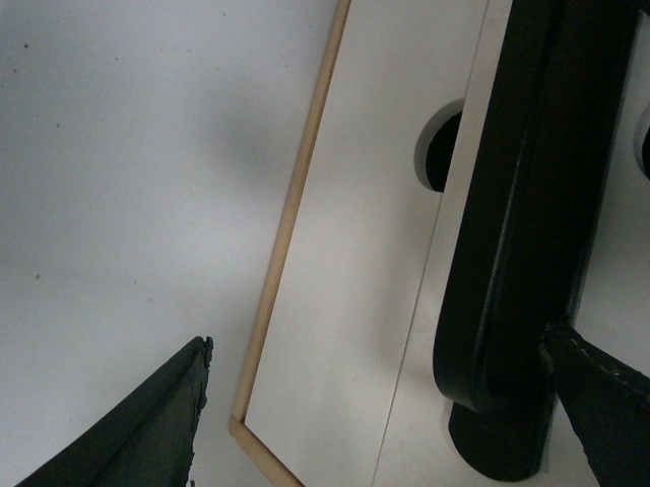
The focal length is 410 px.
distance from the surface at (149, 198) to the surface at (440, 137): 145 millimetres
measured depth of the surface at (149, 198): 206 millimetres
distance the surface at (572, 346) to the surface at (270, 131): 200 millimetres
farther of the surface at (514, 214) and the surface at (270, 131): the surface at (270, 131)
the surface at (440, 137)/the surface at (572, 346) farther from lens: the surface at (440, 137)
lens-to-surface at (194, 53) distance: 211 millimetres
